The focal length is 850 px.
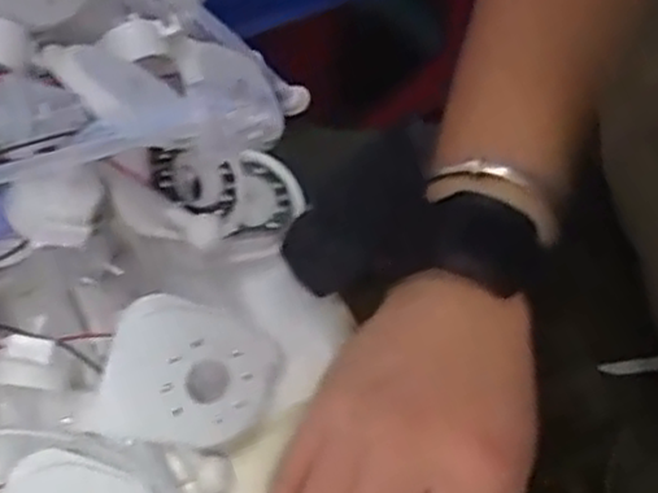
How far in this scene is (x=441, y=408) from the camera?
27.4cm

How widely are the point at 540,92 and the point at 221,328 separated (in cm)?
14.8

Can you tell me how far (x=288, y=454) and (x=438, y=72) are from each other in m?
0.763

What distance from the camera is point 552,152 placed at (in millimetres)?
326

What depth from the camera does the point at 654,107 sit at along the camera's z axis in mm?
263

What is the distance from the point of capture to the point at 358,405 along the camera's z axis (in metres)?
0.282

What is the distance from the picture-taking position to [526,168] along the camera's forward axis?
0.328 meters

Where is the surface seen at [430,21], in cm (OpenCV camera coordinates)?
(11.2, -25.0, 95.6)

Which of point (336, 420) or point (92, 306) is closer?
point (336, 420)

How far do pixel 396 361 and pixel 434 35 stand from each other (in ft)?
2.436

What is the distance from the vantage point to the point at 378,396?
0.281 m

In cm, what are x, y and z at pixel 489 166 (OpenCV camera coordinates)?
(6.1, -3.0, 33.0)

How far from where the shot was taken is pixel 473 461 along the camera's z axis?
0.873 feet

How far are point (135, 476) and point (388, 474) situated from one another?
0.087 metres

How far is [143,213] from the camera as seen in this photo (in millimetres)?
289

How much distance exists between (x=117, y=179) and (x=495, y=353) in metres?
0.138

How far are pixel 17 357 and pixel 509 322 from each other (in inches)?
6.50

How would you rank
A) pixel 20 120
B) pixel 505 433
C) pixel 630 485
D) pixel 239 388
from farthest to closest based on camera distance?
pixel 630 485
pixel 239 388
pixel 505 433
pixel 20 120

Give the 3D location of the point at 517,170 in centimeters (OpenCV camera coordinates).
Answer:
(7.1, -2.9, 32.9)

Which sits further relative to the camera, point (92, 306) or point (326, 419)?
point (92, 306)

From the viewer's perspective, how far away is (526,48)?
0.328 m

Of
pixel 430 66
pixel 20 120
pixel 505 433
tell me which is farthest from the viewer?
pixel 430 66

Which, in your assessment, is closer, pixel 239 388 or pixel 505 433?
pixel 505 433
